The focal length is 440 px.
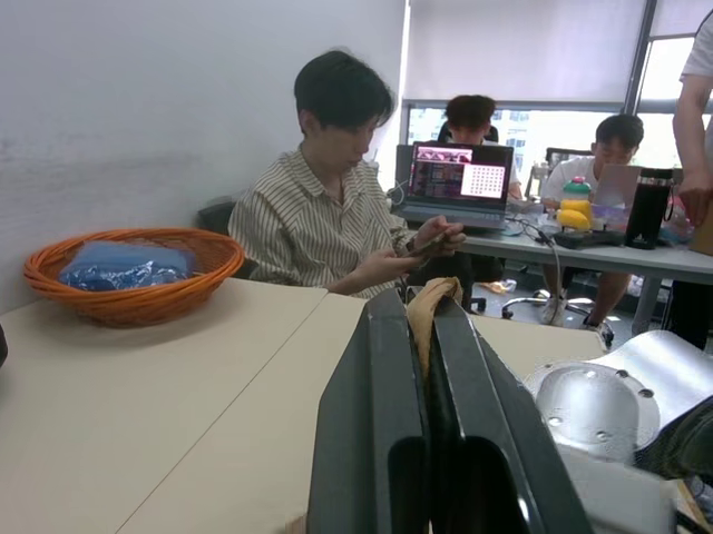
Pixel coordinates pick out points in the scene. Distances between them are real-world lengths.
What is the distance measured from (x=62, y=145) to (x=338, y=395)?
2.576ft

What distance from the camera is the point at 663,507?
0.468 feet

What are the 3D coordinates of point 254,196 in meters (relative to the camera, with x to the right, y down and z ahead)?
(-0.206, -0.147, 0.893)

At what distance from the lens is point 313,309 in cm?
68.5

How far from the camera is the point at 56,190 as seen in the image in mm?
667

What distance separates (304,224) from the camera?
92.8 centimetres

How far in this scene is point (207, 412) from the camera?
1.427 feet

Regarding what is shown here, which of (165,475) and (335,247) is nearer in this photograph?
(165,475)

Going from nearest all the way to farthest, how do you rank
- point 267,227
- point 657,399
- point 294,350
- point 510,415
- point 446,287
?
point 510,415 → point 446,287 → point 657,399 → point 294,350 → point 267,227

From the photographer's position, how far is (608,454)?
0.594 ft

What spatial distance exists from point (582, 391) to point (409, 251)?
794mm

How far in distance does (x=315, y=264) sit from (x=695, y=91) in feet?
3.99

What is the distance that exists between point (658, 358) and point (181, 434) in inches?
14.87

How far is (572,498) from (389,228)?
1067 millimetres

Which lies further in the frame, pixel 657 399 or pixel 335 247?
pixel 335 247

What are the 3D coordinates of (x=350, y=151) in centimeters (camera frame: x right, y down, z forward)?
(-1.3, -24.2, 91.1)

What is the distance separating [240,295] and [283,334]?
17.2 centimetres

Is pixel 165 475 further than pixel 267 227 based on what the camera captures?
No

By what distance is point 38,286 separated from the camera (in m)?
0.57

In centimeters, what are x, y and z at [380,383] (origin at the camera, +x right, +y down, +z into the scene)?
(0.3, 1.7, 6.4)

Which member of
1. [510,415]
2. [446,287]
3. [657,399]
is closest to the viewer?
[510,415]

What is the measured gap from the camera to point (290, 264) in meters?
0.93

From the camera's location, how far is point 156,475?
0.35 m
